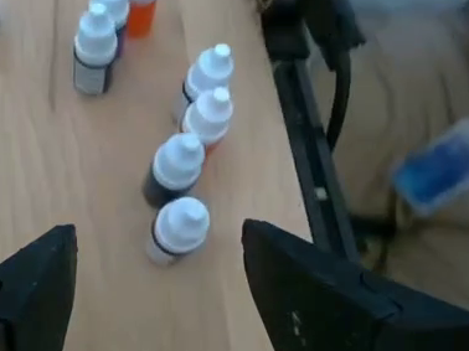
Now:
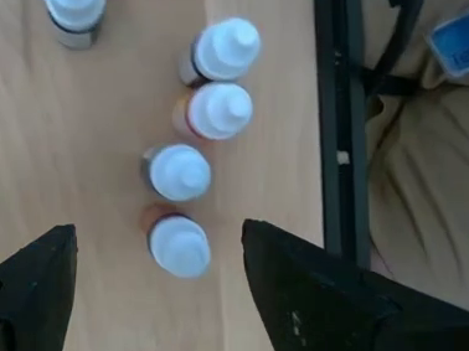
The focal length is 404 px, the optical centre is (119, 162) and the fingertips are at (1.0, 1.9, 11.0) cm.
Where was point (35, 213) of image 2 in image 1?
[45, 223]
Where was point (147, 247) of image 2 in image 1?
[150, 259]
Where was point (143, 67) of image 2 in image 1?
[144, 113]
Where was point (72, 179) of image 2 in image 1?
[82, 195]
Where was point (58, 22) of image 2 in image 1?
[81, 59]
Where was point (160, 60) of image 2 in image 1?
[158, 110]
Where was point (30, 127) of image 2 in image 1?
[48, 151]
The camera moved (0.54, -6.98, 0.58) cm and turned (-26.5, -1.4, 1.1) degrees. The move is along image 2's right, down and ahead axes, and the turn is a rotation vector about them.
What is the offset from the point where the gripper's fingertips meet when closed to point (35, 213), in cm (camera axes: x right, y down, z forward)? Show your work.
In image 1: (45, 223)
Lens distortion: small
With the camera's turn undone = (45, 223) rotated by (26.5, 1.4, -1.1) degrees = (52, 33)
Parallax in y = 33 - 213 = -180 px
Pixels from centre = 33 - 162 = -129 px
Depth = (focal length * move down - pixels from centre * move ahead) / parallax = (404 * (-6.98) - (-129) * 0.58) / (-180) = (-2819.92 - (-74.82)) / (-180) = -2745.1 / (-180) = 15.3 cm
Right of the camera = (x - centre x) * depth / focal length = (35 - 119) * 15.3 / 404 = -3.2 cm
Down from the camera = (y - centre y) * depth / focal length = (213 - 162) * 15.3 / 404 = 1.9 cm
From the fingertips = (right, down, depth) - fingertips = (-3.2, 1.9, 15.3) - (1.0, 1.9, 11.0) = (-4.2, 0.0, 4.3) cm
Between the fingers? no
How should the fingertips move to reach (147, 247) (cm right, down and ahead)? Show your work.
In image 1: (150, 259)
Lens distortion: small
With the camera's turn undone = (150, 259) rotated by (26.5, 1.4, -1.1) degrees = (160, 68)
Parallax in y = 68 - 247 = -179 px
Pixels from centre = 68 - 162 = -94 px
Depth = (focal length * move down - pixels from centre * move ahead) / parallax = (404 * (-6.98) - (-94) * 0.58) / (-179) = (-2819.92 - (-54.52)) / (-179) = -2765.4 / (-179) = 15.4 cm
Right of the camera = (x - centre x) * depth / focal length = (147 - 119) * 15.4 / 404 = 1.1 cm
Down from the camera = (y - centre y) * depth / focal length = (247 - 162) * 15.4 / 404 = 3.2 cm
From the fingertips = (right, down, depth) - fingertips = (1.1, 3.2, 15.4) - (1.0, 1.9, 11.0) = (0.1, 1.3, 4.4) cm
Between the fingers? no
